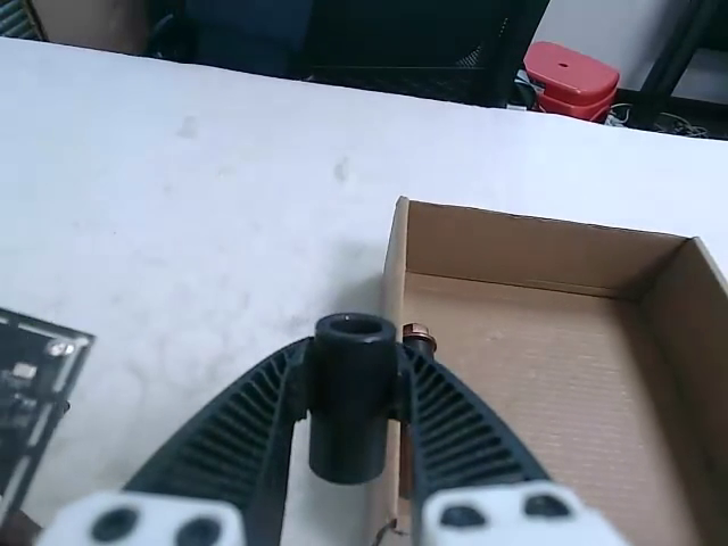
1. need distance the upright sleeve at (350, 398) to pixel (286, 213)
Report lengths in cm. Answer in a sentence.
The actual distance between the upright sleeve at (350, 398) and pixel (286, 213) is close to 20.1 centimeters.
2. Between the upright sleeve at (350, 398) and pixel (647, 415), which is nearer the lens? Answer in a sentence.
Between the upright sleeve at (350, 398) and pixel (647, 415), the nearer to the camera turns out to be the upright sleeve at (350, 398).
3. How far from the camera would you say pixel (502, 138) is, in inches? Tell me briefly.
The distance between the lens and pixel (502, 138) is 15.6 inches.
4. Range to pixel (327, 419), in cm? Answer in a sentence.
Seen from the camera, pixel (327, 419) lies at a depth of 12.1 centimeters.
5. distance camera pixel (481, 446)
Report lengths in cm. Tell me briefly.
The camera sees pixel (481, 446) at a depth of 9.2 centimeters.
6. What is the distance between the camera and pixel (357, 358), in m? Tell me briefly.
In camera coordinates, pixel (357, 358) has a depth of 0.115 meters.
